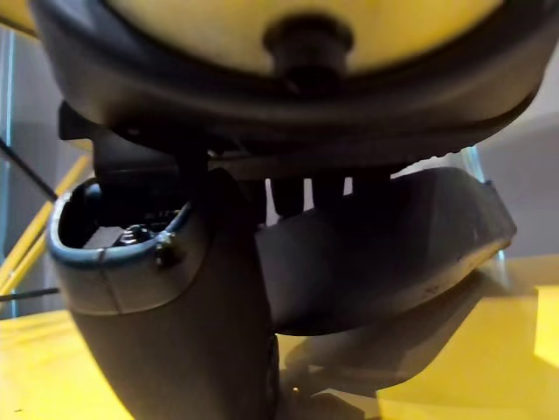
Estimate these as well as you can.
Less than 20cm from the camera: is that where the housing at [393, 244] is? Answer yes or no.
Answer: yes
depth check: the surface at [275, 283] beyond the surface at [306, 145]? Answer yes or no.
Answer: yes
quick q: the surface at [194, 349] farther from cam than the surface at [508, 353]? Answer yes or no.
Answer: no
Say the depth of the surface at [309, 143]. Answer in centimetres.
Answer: Along the camera's viewing axis, the surface at [309, 143] is 6.5cm out.
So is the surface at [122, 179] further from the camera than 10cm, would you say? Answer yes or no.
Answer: no
